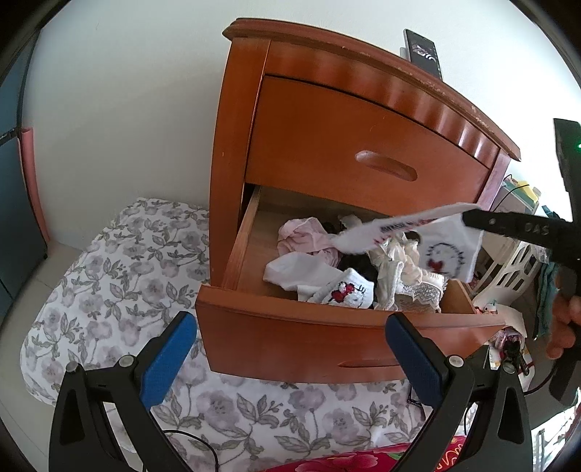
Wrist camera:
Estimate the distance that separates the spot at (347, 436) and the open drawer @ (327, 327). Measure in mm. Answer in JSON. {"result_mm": 310}
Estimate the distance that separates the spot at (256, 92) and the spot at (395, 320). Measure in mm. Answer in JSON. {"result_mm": 263}
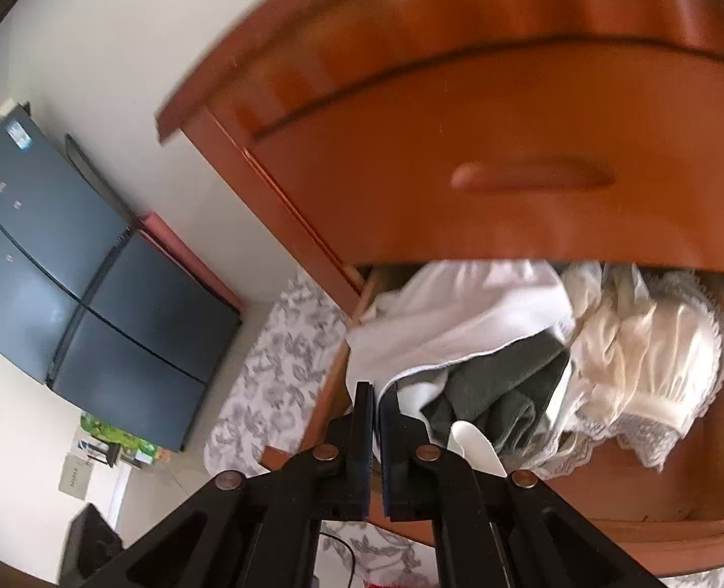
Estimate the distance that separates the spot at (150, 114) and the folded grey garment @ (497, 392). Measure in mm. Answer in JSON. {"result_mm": 1024}
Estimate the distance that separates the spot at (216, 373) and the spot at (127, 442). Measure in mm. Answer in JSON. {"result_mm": 667}
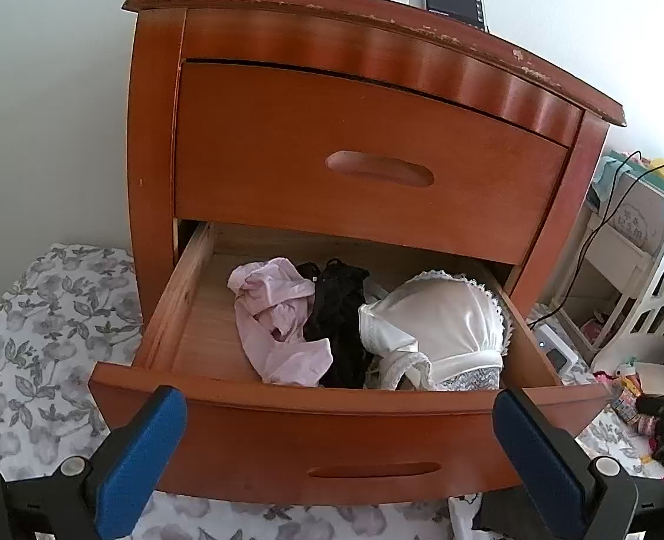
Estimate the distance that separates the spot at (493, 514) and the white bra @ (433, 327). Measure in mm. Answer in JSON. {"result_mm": 273}
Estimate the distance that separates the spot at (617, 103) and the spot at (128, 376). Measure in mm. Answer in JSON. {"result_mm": 471}
